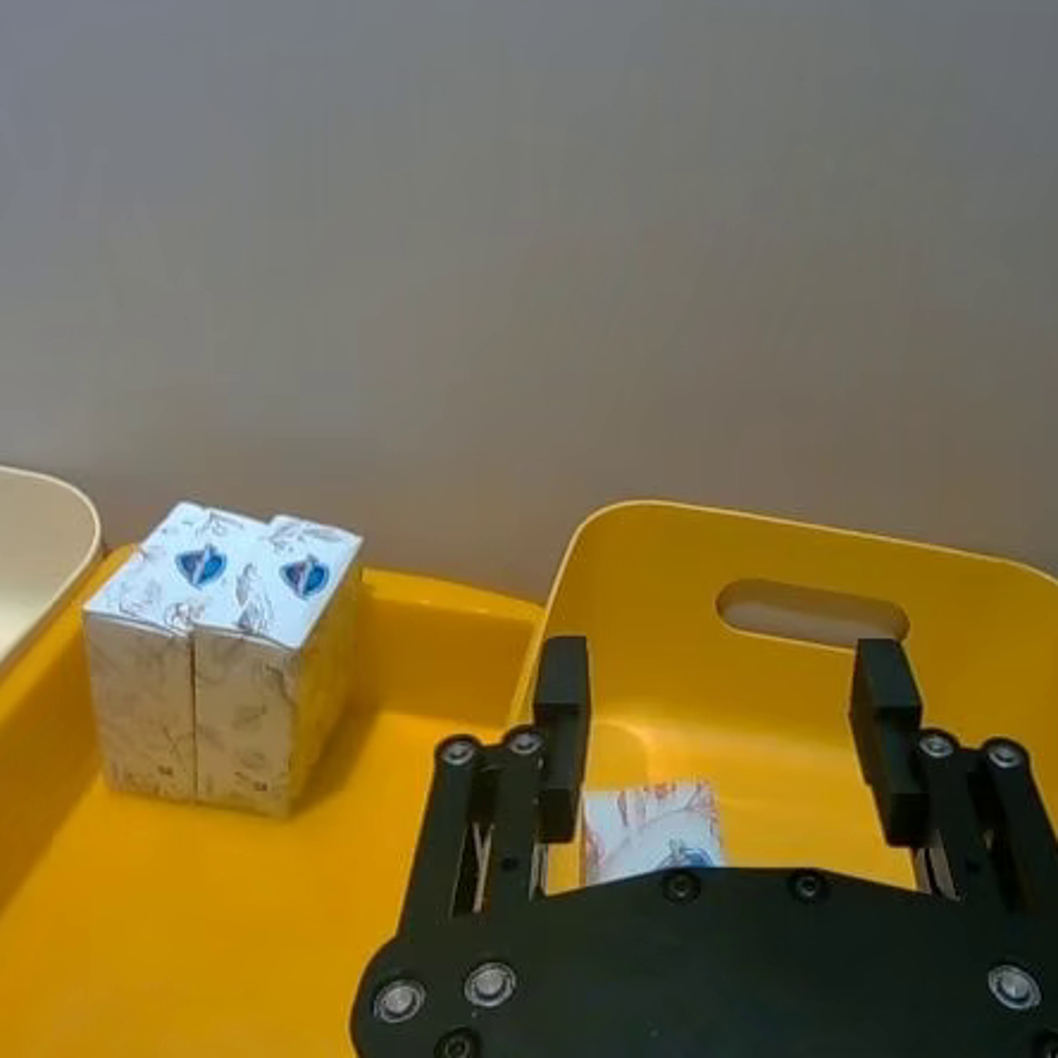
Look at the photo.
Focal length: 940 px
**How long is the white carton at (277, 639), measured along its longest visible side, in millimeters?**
About 110 millimeters.

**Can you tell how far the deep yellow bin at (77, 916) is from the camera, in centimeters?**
It's 31.9 centimeters away.

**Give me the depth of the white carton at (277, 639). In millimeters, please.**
It's roughly 302 millimeters from the lens.

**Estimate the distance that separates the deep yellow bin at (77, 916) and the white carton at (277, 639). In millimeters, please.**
I get 126 millimeters.

